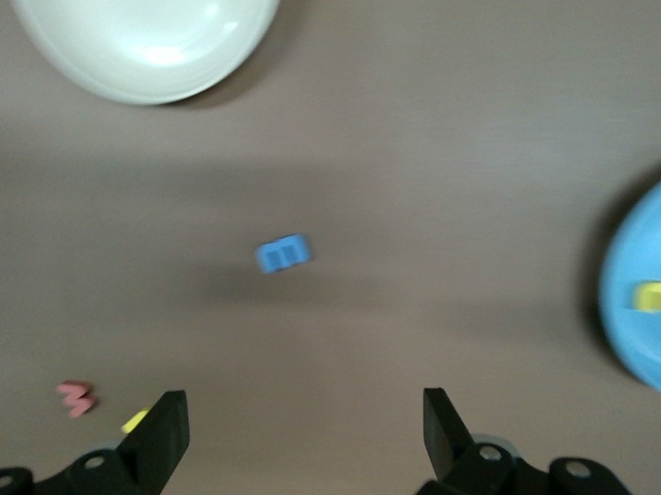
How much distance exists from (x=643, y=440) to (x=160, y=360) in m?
0.425

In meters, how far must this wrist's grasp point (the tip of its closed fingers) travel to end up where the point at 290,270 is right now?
0.177

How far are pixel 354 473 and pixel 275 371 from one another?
12.4 cm

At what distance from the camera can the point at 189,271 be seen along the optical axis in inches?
13.47

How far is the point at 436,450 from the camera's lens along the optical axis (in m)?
0.129

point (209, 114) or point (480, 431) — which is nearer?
point (209, 114)

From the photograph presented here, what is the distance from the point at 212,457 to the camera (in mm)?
381

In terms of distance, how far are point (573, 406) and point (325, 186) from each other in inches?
10.99

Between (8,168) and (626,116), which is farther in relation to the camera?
(8,168)

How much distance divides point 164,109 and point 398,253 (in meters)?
0.219

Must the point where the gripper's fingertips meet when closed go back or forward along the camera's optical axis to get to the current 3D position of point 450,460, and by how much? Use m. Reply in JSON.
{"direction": "back", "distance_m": 0.050}

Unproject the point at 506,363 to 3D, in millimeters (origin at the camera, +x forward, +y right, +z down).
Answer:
(333, 146, 96)

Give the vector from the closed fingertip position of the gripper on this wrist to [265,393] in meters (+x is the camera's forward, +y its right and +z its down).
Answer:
(0.196, -0.049, 0.071)

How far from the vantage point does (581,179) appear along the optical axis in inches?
11.74

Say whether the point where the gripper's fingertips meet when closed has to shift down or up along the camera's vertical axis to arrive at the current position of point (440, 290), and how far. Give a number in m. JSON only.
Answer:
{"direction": "up", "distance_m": 0.026}

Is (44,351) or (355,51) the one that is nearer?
(355,51)

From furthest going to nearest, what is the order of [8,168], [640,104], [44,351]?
[44,351], [8,168], [640,104]

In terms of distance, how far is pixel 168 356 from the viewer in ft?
1.184

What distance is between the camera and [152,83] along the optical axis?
0.299 m

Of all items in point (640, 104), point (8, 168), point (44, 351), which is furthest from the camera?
point (44, 351)

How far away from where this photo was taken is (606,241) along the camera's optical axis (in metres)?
0.305

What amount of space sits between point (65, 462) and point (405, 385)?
1.147 feet

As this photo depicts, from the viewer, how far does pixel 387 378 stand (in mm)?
346

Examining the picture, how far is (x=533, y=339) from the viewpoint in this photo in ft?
1.071

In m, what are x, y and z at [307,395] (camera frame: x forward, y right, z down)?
(0.356, -0.023, 0.131)

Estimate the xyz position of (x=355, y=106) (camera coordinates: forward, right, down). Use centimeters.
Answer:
(30.4, 1.8, -10.9)

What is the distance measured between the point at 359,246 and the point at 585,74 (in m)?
0.206
